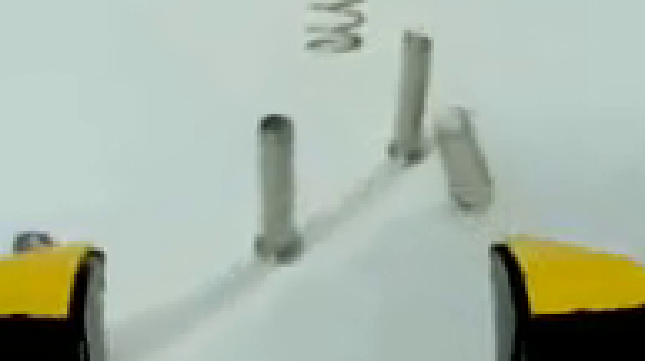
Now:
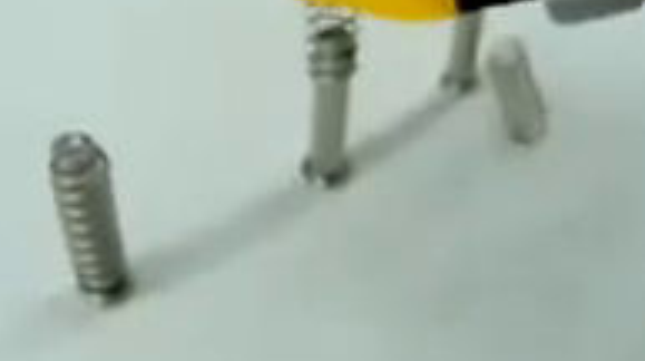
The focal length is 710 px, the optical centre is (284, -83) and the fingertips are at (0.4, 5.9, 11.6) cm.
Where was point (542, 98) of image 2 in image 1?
[486, 166]
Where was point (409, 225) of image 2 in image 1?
[360, 294]
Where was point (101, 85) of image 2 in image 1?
[63, 166]
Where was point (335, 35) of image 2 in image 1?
[278, 123]
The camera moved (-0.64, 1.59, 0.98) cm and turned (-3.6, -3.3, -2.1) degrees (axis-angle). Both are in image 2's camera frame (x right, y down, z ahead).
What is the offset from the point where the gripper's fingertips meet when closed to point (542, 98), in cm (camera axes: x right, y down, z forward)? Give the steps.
Match in image 1: (486, 166)
Lens distortion: too large to triangulate
Depth by eye: about 25.8 cm
Right of the camera: about 10.1 cm
Down from the camera: about 7.1 cm
From the fingertips = (right, down, depth) - fingertips = (10.1, 7.1, 25.8) - (0.4, 5.9, 11.6) = (9.7, 1.2, 14.2) cm
Between the fingers? no
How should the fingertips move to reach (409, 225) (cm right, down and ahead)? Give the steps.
Match in image 1: (360, 294)
Lens distortion: too large to triangulate
Depth by eye: about 21.2 cm
Right of the camera: about 4.1 cm
Down from the camera: about 10.0 cm
From the fingertips = (right, down, depth) - fingertips = (4.1, 10.0, 21.2) - (0.4, 5.9, 11.6) = (3.7, 4.1, 9.6) cm
Between the fingers? no
